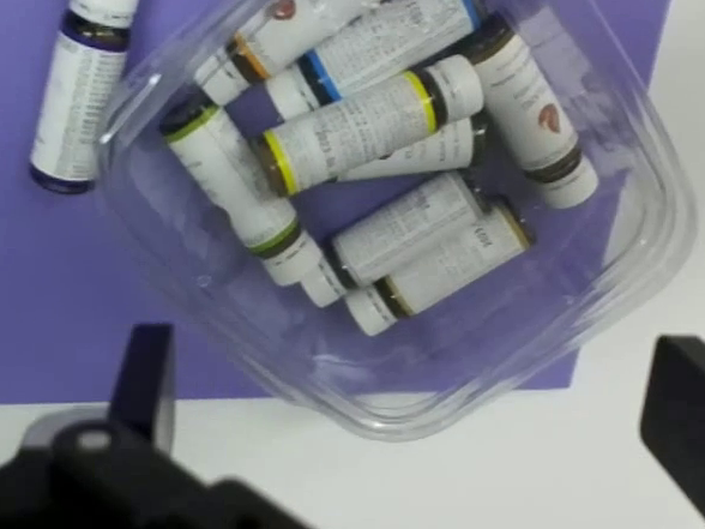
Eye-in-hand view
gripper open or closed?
The gripper is open.
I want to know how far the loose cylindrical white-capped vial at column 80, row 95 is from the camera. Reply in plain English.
In this image, the depth of the loose cylindrical white-capped vial at column 80, row 95 is roughly 11.4 inches.
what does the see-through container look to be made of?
clear plastic
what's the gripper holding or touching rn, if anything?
nothing
